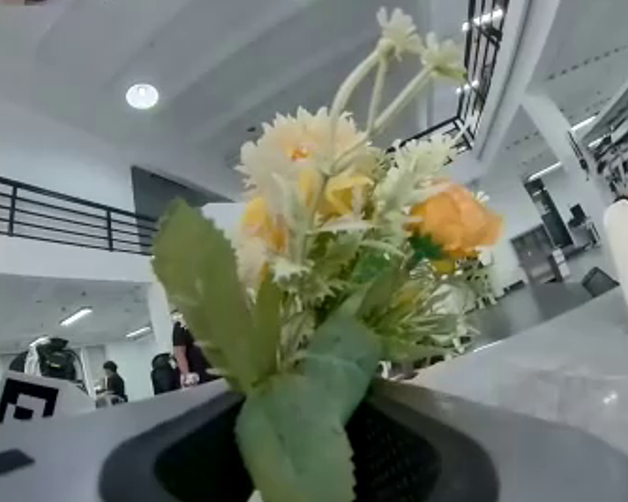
Operator: Give me the depth of the surface at [478, 4].
Robot: 2.46 m
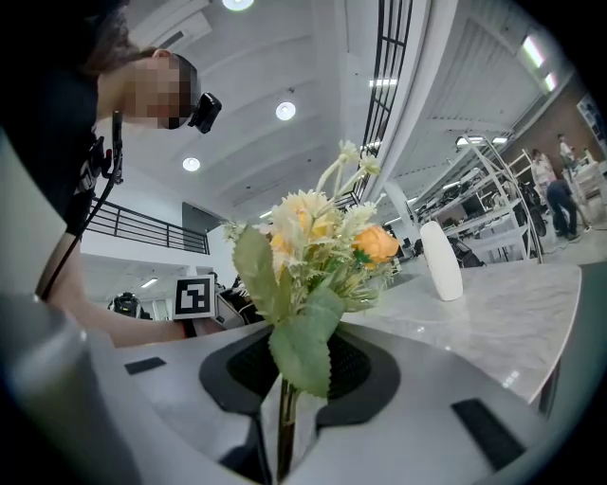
Operator: Give me the depth of the surface at [386, 297].
Robot: 0.49 m
